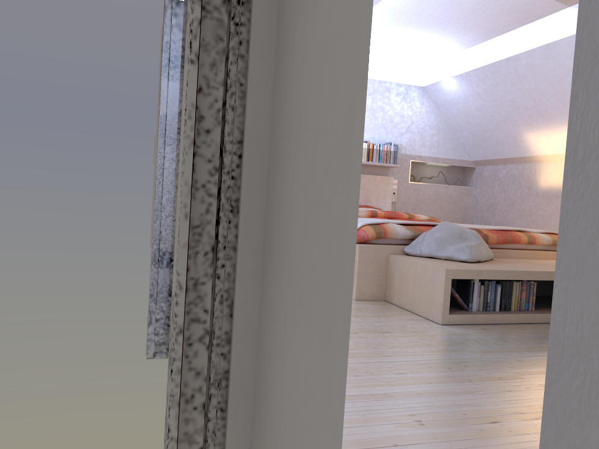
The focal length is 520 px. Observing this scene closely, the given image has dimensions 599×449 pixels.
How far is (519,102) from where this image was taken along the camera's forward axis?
5604 mm

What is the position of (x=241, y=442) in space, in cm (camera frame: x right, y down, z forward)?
(-12, 46, 108)

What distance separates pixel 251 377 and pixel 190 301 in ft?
0.67

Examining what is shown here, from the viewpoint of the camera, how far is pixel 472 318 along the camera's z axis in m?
2.84

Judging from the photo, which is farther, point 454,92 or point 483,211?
point 483,211

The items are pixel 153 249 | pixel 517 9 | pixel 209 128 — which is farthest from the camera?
pixel 517 9

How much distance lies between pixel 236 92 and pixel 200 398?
0.63 metres

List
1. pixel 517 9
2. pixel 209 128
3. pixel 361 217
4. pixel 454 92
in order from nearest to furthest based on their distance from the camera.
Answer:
pixel 209 128
pixel 517 9
pixel 361 217
pixel 454 92

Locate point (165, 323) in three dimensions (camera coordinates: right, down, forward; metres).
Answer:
(-0.50, 0.37, 1.93)

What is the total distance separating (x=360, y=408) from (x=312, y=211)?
3.23 feet

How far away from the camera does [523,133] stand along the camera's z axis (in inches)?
232

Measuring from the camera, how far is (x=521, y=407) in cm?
168

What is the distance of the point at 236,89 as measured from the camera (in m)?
1.06

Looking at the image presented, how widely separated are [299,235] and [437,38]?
5.12 meters

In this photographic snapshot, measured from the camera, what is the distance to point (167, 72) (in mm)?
1877

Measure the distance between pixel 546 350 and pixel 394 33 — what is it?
386cm

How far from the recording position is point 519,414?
1.61 meters

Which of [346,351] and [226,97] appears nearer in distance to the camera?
[346,351]

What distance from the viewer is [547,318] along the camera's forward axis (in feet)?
9.87

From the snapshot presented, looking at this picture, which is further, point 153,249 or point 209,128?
point 153,249

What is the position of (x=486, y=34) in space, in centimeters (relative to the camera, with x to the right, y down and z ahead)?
(186, -189, 514)

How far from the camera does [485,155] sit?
676cm

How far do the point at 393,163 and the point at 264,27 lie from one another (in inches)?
221
